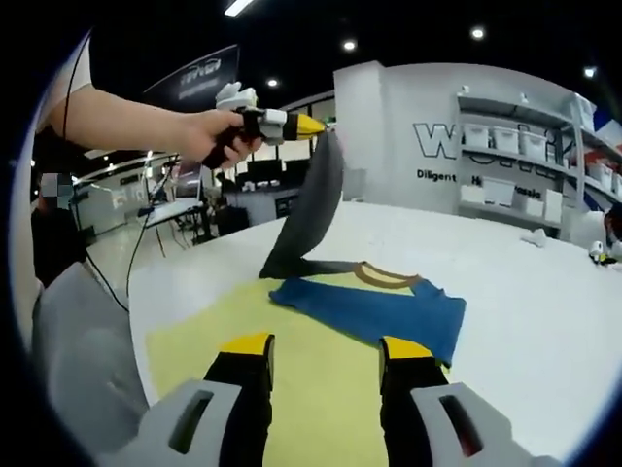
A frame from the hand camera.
Of the yellow template at (194,341) and the point at (330,390), the more distant from the viewpoint is the yellow template at (194,341).
The blue T-shirt at (378,306) has a depth from the camera of 11.7 inches.
Weighing the point at (331,319) against the point at (400,85) for camera distance, the nearer is the point at (331,319).
